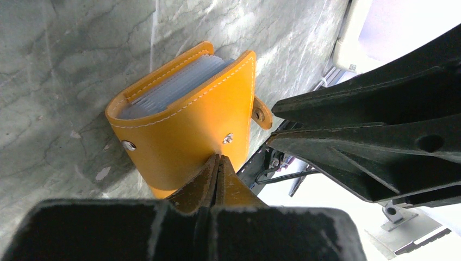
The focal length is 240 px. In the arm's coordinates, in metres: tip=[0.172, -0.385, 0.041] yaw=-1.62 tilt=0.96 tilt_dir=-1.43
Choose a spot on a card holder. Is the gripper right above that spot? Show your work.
Card holder: at (172, 138)
Where the gripper would land: (185, 139)
Error right in the picture ≈ -0.031 m
Error up in the picture ≈ 0.040 m
Picture right, in the arm's axes = (cos(yaw), sin(yaw)) = (cos(-1.62), sin(-1.62)) = (-0.049, -0.999)
Picture up, in the arm's axes = (-sin(yaw), cos(yaw)) = (0.999, -0.049)
Move = error right × picture right + error up × picture up = -0.031 × (-0.049, -0.999) + 0.040 × (0.999, -0.049) = (0.041, 0.029) m
Goal = tip + move = (0.172, -0.385) + (0.041, 0.029) = (0.213, -0.356) m
Distance to move = √(0.041² + 0.029²) = 0.050 m
Lined up (within 0.02 m)? 0.050 ≥ 0.02, so no
